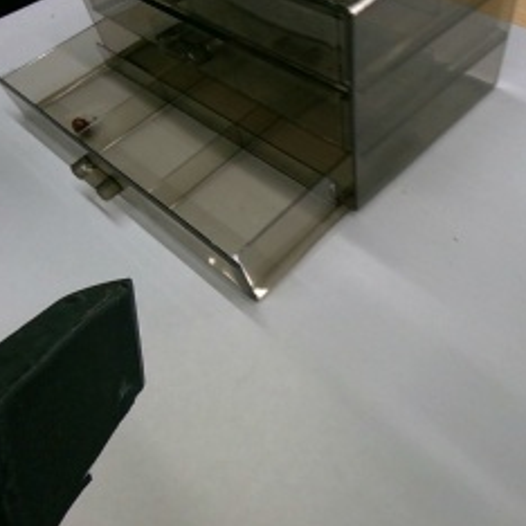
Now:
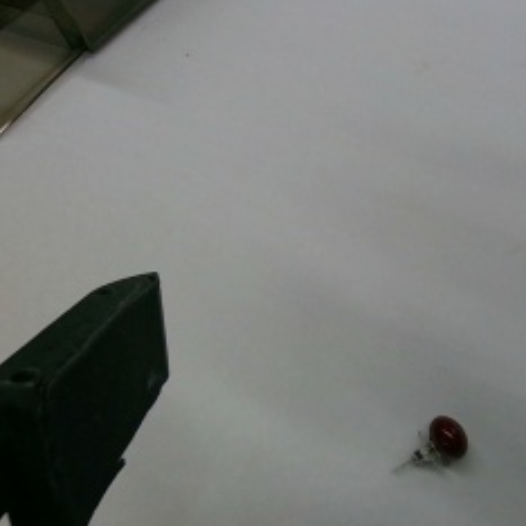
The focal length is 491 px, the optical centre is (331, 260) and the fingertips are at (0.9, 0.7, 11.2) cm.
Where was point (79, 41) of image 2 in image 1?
[348, 198]
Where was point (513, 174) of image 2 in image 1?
out of view
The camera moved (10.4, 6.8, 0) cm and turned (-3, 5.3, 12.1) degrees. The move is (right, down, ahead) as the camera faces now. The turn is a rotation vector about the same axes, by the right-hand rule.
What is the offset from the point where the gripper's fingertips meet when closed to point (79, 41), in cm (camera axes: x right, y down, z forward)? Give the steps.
In image 1: (348, 198)
Lens distortion: small
Without the rotation = (348, 198) rotated by (3, -5.3, -12.1) degrees = (287, 174)
Disparity in x = 287 - 79 = 208 px
Pixels from centre = 287 - 331 = -44 px
Depth = (focal length * move right - pixels from centre * move ahead) / disparity = (491 * 10.4 - (-44) * 0) / 208 = (5106.4 - 0) / 208 = 5106.4 / 208 = 24.5 cm
Right of the camera ≈ -12.7 cm
Down from the camera ≈ -11.1 cm
Offset = (right, down, depth) - fingertips = (-12.7, -11.1, 24.5) - (0.9, 0.7, 11.2) = (-13.6, -11.8, 13.3) cm
Between the fingers? no
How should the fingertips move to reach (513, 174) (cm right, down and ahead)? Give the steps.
In image 1: out of view, so can't triangulate
Depth ≈ 17.9 cm
Right of the camera = (x - centre x) * depth / focal length = (513 - 331) * 17.9 / 491 = 6.6 cm
Down from the camera = (y - centre y) * depth / focal length = (174 - 260) * 17.9 / 491 = -3.1 cm
Offset = (right, down, depth) - fingertips = (6.6, -3.1, 17.9) - (0.9, 0.7, 11.2) = (5.7, -3.8, 6.7) cm
Between the fingers? no
